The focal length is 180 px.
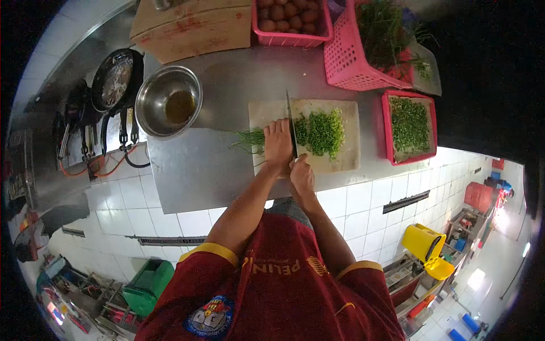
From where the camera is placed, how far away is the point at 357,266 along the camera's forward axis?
0.318m

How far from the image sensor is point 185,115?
45.1 centimetres

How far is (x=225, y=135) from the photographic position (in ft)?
1.556

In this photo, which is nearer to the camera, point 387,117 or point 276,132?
point 276,132

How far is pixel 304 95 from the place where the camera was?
0.484 m

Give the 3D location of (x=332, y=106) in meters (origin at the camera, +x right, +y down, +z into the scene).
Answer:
(0.189, -0.210, 0.496)

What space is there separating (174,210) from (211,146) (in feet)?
0.784

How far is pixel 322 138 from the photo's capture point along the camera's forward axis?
49.9 centimetres

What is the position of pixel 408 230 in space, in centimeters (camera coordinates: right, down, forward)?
(181.3, 75.3, 170.2)

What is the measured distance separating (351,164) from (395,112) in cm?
29.9

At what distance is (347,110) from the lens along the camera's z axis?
501 mm

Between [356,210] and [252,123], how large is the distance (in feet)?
4.735

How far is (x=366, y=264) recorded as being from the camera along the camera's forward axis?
309 mm

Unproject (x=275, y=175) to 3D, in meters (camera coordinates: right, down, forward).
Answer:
(0.009, 0.005, 0.448)

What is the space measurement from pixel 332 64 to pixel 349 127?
0.210 meters

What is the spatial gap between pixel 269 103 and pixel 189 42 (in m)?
0.329

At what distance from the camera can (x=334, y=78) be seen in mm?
430

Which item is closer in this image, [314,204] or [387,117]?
[314,204]

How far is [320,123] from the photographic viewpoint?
0.491 m

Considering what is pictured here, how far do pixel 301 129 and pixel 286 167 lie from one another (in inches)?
4.69
